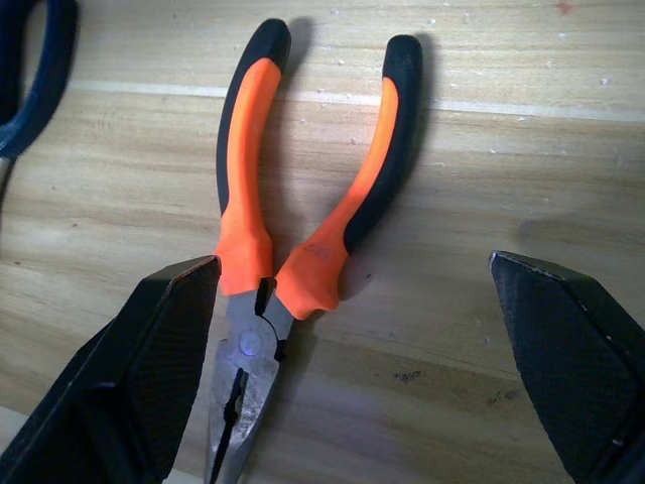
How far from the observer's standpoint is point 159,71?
0.525 ft

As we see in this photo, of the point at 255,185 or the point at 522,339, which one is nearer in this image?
the point at 522,339

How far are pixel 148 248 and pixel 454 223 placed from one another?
11.3cm

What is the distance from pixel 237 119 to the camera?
130 millimetres

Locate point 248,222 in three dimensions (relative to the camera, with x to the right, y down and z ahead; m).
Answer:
(-0.023, -0.006, 0.129)

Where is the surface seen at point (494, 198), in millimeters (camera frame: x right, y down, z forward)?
(53, -13, 119)

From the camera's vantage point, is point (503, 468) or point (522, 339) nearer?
point (522, 339)

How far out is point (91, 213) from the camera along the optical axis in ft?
0.538

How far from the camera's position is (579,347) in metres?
0.068

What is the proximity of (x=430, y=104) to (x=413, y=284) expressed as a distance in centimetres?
5.8

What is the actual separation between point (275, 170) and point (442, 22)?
0.073 m

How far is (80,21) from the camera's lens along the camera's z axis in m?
0.175

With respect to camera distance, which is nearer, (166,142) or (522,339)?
(522,339)

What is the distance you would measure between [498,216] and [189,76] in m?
0.125

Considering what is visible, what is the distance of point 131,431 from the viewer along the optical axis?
0.197 ft

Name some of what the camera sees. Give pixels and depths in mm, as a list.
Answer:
- orange-handled pliers (295,253): 123 mm

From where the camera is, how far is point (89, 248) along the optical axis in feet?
0.535

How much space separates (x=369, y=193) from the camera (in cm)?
12.0
